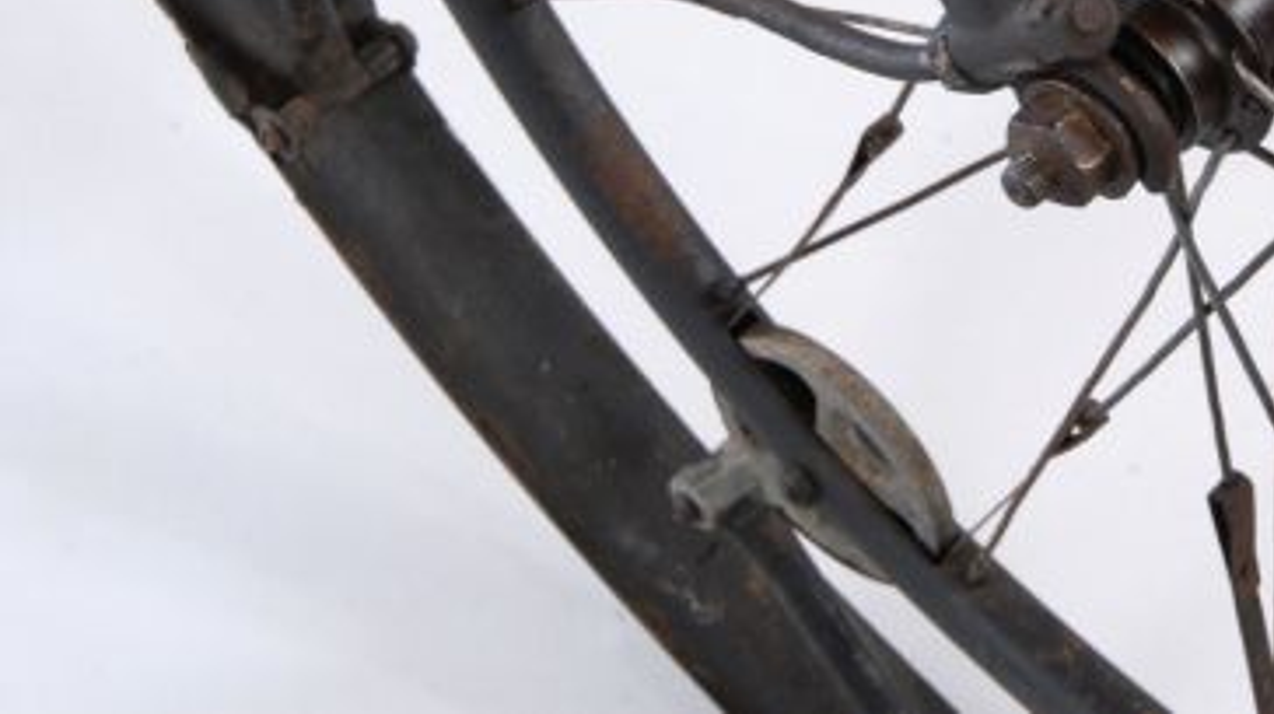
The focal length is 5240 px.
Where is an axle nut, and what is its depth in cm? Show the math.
Position in the image: (1065, 148)
Edges: (1009, 124), (1135, 180)
Span in pixels = sqrt((1135 - 1009)^2 + (180 - 124)^2) = 138 px
Actual span ≈ 2.2 cm
Distance from the camera = focal length * actual span / span in pixels = 5240 * 2.2 / 138 = 83.5 cm
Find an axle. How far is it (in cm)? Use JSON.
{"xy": [1247, 1], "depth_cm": 85.6}
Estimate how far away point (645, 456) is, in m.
1.01
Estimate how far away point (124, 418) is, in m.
1.09
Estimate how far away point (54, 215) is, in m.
1.13
